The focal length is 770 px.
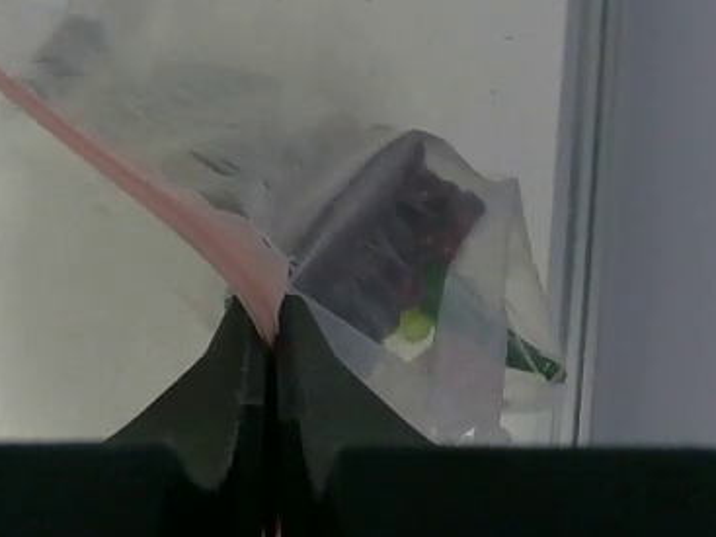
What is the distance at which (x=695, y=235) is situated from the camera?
0.565 meters

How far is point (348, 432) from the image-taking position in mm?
84

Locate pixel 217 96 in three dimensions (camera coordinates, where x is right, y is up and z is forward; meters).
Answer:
(-0.091, 0.111, 0.483)

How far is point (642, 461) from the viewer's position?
0.036m

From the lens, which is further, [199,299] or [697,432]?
[697,432]

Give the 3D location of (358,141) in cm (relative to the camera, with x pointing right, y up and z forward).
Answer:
(-0.1, 8.7, 51.8)

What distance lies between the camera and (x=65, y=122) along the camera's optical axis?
1.467 feet

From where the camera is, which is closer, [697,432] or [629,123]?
[697,432]

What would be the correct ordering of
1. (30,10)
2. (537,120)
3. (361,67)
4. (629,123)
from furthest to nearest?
(629,123), (537,120), (361,67), (30,10)

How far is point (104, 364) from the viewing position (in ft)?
1.513

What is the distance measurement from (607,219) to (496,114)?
136 mm

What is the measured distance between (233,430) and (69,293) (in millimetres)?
404

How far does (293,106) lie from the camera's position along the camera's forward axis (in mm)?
503

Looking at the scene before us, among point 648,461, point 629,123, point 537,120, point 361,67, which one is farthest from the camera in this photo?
point 629,123

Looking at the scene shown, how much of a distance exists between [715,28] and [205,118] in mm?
372

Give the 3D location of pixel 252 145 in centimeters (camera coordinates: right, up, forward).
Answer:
(-6.9, 8.0, 48.7)

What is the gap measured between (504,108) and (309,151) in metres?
0.157

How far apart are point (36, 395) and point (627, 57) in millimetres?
512

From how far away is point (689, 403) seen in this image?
0.557m

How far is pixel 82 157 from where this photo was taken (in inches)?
17.78

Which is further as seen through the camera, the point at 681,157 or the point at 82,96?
the point at 681,157

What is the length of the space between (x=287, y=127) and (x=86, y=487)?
18.83 inches

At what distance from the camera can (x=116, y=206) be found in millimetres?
462
